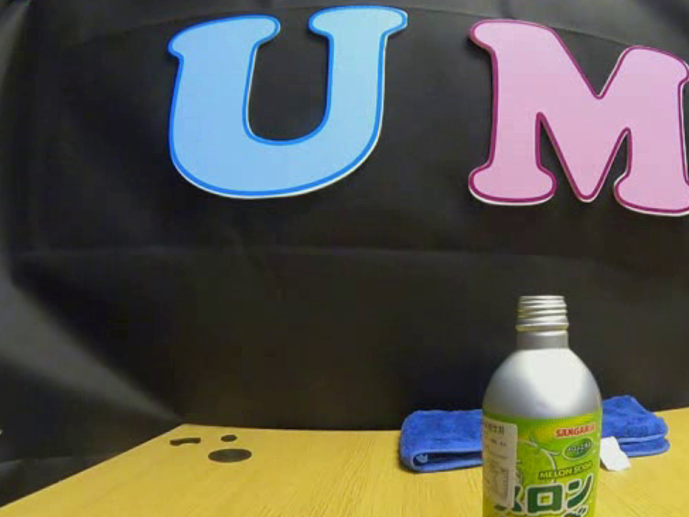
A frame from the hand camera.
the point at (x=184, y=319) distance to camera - 59.2 cm
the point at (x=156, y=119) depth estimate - 58.1 cm
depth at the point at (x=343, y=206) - 56.7 cm
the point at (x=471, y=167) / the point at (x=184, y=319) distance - 44.1 cm
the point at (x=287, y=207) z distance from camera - 57.2 cm
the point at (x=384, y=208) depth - 56.3 cm
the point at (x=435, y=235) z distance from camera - 56.2 cm
